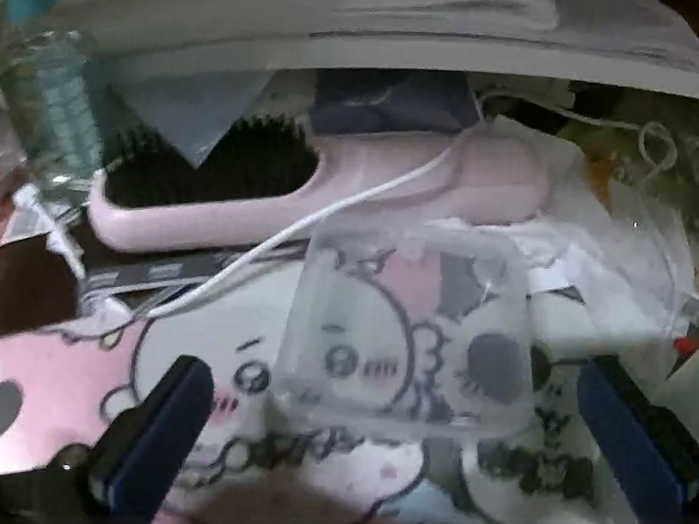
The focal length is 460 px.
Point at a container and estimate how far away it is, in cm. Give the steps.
Pixel: (407, 329)
Endpoints: (288, 318), (529, 334)
Size in the image = √((529 − 288)² + (334 − 318)²) = 242 px
Real size ≈ 8.9 cm
Depth = focal length × real size / size in the image = 460 × 8.9 / 242 = 16.9 cm
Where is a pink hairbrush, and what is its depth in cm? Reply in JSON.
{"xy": [262, 178], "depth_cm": 16.0}
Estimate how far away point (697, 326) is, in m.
0.17
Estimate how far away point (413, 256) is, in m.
0.18
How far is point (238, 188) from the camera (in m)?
0.16
